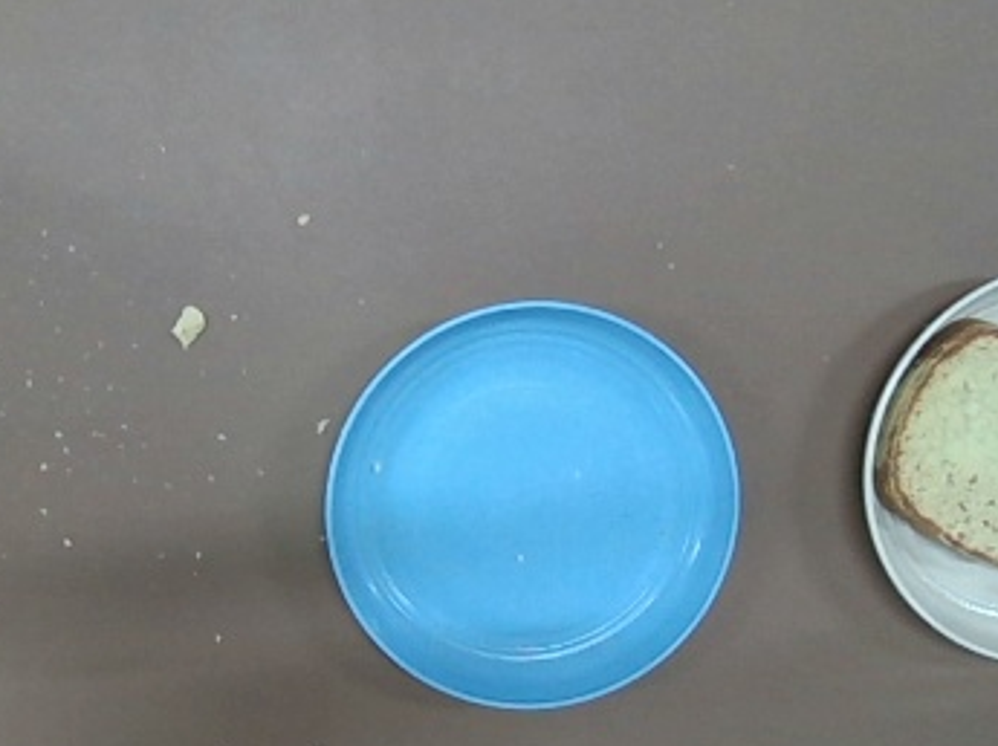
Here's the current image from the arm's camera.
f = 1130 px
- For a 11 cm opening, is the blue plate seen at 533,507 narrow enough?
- No.
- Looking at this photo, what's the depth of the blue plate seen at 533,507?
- Somewhere near 55 cm.
